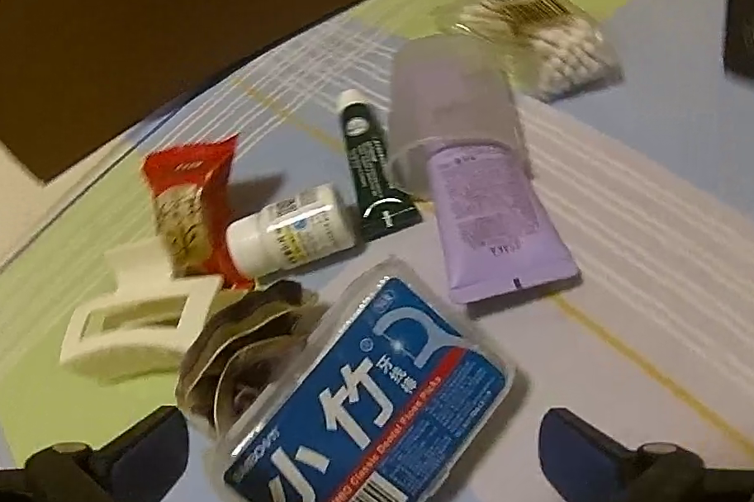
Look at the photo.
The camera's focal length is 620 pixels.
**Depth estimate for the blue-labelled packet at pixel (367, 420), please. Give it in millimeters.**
The depth is 162mm.

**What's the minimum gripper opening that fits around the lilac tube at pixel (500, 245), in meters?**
I'd say 0.037m.

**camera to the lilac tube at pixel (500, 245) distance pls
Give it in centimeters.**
Maybe 20.7cm.

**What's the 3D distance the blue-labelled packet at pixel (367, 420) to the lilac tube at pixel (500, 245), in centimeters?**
It comes to 8.0cm.

